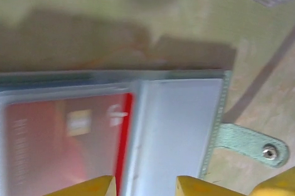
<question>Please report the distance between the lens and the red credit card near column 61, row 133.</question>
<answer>0.097 m</answer>
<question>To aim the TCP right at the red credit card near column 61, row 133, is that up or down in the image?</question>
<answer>up</answer>
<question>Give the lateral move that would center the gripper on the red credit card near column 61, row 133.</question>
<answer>left by 0.033 m</answer>
